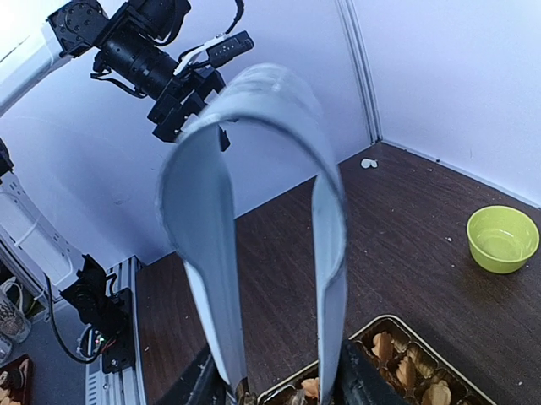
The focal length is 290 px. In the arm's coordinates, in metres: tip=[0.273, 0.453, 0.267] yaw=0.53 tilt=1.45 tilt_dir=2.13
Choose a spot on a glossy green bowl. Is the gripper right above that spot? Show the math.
Glossy green bowl: at (502, 234)
Spot straight below the gripper: below the image
Gap right in the image: about 0.293 m
Gap up in the image: about 0.215 m
Image right, in the arm's axes = (cos(yaw), sin(yaw)) = (cos(0.53), sin(0.53)) = (0.863, 0.506)
Image up, in the arm's axes = (-sin(yaw), cos(yaw)) = (-0.506, 0.863)
Move = gap right * image right + gap up * image up = 0.293 * (0.863, 0.506) + 0.215 * (-0.506, 0.863) = (0.144, 0.334) m
New position = tip + move = (0.273, 0.453) + (0.144, 0.334) = (0.417, 0.787) m
Distance to move = sqrt(0.144^2 + 0.334^2) = 0.364 m
Lined up (within 0.02 m)? 0.364 >= 0.02, so no
